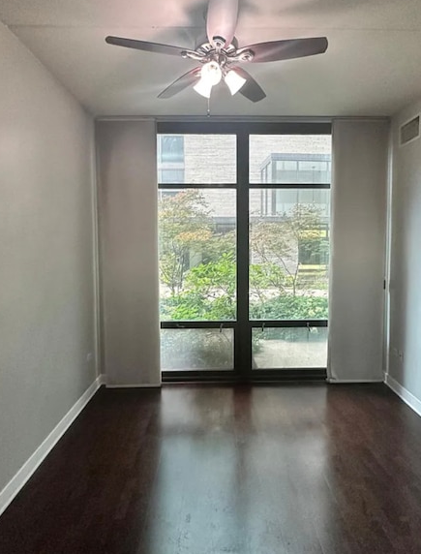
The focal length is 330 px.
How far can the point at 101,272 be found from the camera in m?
3.18

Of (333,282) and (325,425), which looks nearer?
(325,425)

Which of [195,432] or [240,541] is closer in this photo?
[240,541]

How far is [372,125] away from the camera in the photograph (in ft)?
9.29

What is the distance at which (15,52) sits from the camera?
1.68 metres

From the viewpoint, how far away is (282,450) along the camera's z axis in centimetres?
222

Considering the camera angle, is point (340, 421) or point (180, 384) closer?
point (340, 421)

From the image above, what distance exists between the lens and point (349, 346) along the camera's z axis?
126 inches

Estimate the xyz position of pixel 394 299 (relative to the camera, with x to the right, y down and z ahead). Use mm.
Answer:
(1500, 170, 2664)

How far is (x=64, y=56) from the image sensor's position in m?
1.84

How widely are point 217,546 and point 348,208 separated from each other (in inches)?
104

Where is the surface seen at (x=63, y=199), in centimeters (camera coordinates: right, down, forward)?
(-107, -58, 240)

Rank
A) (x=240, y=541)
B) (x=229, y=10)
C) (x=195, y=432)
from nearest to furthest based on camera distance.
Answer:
(x=229, y=10)
(x=240, y=541)
(x=195, y=432)

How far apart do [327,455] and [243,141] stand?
263 cm

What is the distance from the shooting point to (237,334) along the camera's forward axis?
3.28 metres

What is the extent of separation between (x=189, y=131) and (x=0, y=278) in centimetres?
211

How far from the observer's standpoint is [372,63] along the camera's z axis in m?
1.68

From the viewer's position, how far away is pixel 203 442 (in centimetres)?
235

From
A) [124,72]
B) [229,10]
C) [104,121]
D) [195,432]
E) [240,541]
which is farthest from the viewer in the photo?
[104,121]

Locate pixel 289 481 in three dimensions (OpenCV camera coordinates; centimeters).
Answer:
(45, 113, 193)

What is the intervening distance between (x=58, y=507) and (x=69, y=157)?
2201 mm

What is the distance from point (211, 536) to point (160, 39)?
7.93 feet

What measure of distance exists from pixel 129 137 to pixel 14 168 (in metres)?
1.46
